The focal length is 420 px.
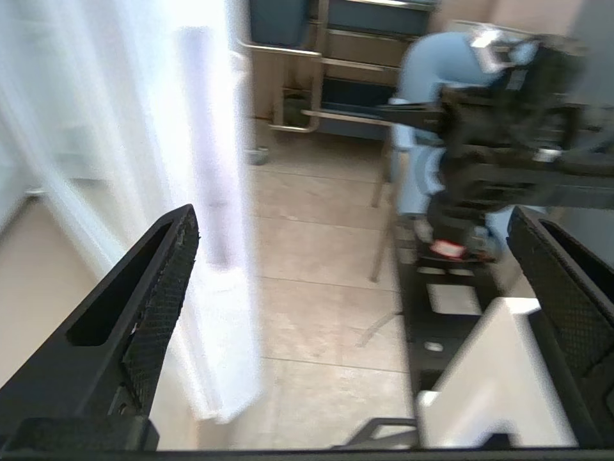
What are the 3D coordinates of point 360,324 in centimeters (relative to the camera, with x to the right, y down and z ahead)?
(19.6, 34.0, 151.6)

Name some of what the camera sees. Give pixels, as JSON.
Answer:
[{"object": "door", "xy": [210, 159]}]

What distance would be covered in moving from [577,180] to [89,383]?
0.590 m

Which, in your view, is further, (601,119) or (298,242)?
(298,242)

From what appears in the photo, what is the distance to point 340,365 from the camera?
4.553ft

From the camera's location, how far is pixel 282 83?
2.033m

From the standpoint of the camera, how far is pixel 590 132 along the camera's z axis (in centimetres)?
47.6

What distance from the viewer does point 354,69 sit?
206.3 centimetres

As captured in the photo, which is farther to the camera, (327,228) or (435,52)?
(327,228)

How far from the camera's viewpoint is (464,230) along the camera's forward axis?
0.589 meters

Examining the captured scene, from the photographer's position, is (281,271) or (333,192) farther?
(333,192)

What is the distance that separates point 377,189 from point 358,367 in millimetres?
973

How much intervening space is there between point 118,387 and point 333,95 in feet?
7.158

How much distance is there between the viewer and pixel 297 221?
6.059ft

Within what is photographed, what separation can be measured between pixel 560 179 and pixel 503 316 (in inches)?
11.70

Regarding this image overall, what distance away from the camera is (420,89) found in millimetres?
1490

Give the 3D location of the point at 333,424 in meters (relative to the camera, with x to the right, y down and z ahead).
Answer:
(0.081, 0.584, 1.246)

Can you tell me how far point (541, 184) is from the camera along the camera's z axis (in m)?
0.514
